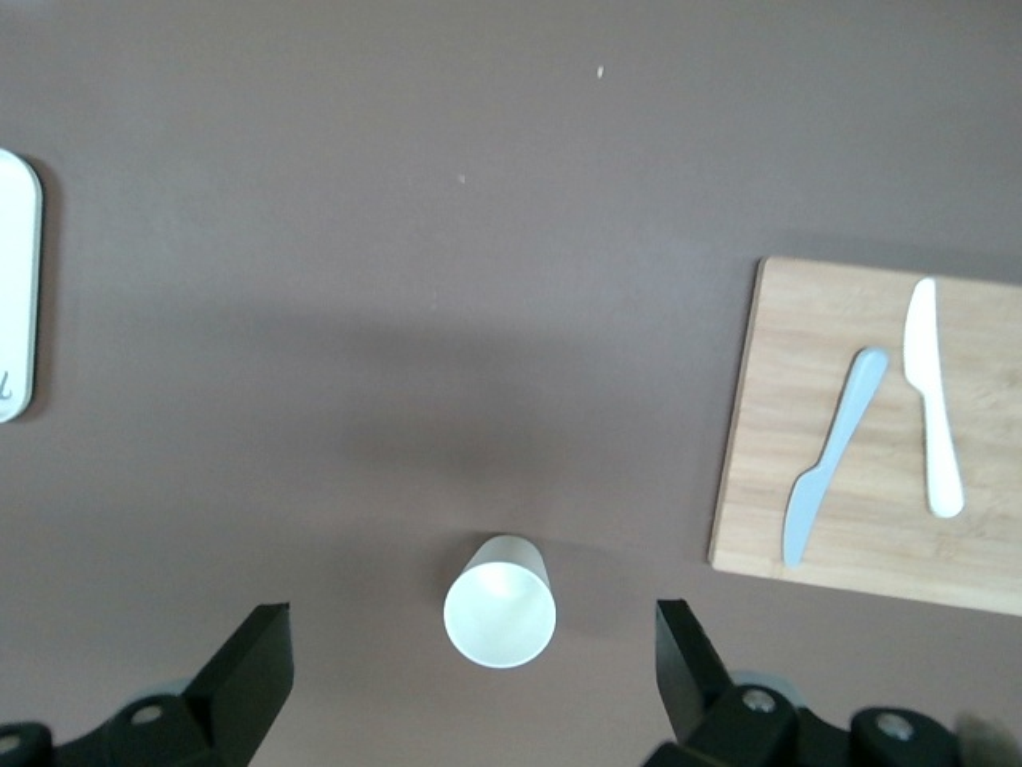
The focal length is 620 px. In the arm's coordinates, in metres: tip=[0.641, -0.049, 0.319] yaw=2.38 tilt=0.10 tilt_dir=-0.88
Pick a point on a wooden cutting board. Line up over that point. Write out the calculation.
Wooden cutting board: at (879, 542)
Spot straight below the gripper: (536, 419)
Offset right in the picture ≈ 0.258 m
Offset up in the picture ≈ -0.094 m
Picture right, in the arm's axes = (cos(yaw), sin(yaw)) = (cos(2.38), sin(2.38)) = (-0.724, 0.690)
Picture up, in the arm's axes = (-sin(yaw), cos(yaw)) = (-0.690, -0.724)
Move = offset right · picture right + offset up · picture up = 0.258 · (-0.724, 0.690) + (-0.094) · (-0.690, -0.724) = (-0.122, 0.246) m
Target = tip + move = (0.641, -0.049) + (-0.122, 0.246) = (0.519, 0.197) m
Distance to move = √((-0.122)² + 0.246²) = 0.275 m
Lined up before the move (within 0.02 m)? 0.275 ≥ 0.02, so no
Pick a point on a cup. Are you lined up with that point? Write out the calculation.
Cup: at (499, 606)
Spot straight below the gripper: (536, 419)
Offset right in the picture ≈ -0.030 m
Offset up in the picture ≈ -0.145 m
Picture right, in the arm's axes = (cos(yaw), sin(yaw)) = (cos(2.38), sin(2.38)) = (-0.724, 0.690)
Picture up, in the arm's axes = (-sin(yaw), cos(yaw)) = (-0.690, -0.724)
Move = offset right · picture right + offset up · picture up = -0.030 · (-0.724, 0.690) + (-0.145) · (-0.690, -0.724) = (0.122, 0.084) m
Target = tip + move = (0.641, -0.049) + (0.122, 0.084) = (0.763, 0.035) m
Distance to move = √(0.122² + 0.084²) = 0.148 m
Lined up (within 0.02 m)? 0.148 ≥ 0.02, so no
